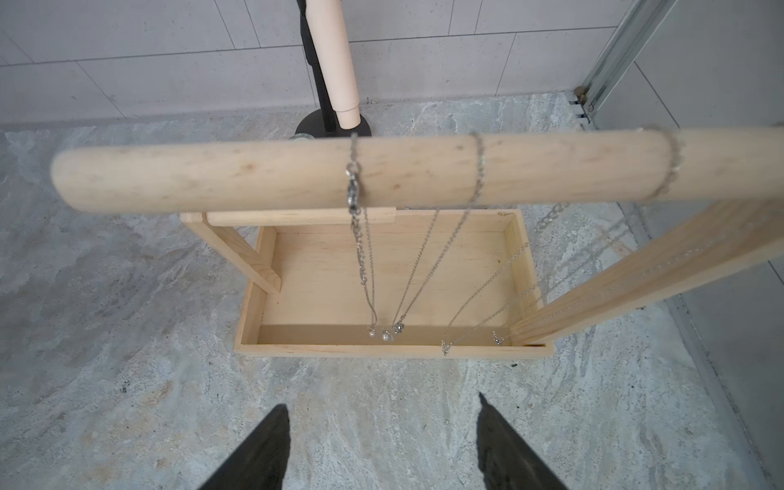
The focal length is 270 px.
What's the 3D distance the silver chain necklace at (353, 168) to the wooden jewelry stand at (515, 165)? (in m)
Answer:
~0.047 metres
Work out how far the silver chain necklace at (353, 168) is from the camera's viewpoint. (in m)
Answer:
~0.081 metres
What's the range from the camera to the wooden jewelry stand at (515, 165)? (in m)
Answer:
~0.080 metres
